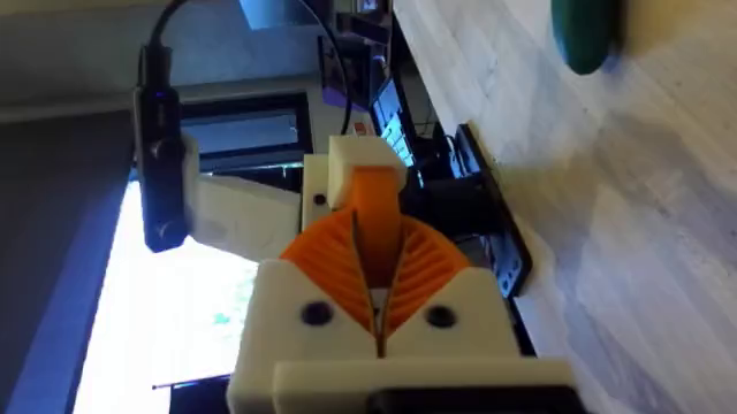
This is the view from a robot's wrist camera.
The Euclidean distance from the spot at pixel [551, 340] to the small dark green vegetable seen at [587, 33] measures 26 centimeters.
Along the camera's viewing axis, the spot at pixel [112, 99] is 393 centimeters out.
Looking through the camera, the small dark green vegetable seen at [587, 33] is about 23 centimeters away.
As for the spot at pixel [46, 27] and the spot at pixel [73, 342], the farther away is the spot at pixel [46, 27].
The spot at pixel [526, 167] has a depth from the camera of 37 centimeters.
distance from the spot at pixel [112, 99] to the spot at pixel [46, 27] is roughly 74 centimeters
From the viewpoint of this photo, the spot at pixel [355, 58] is 180 centimeters away.
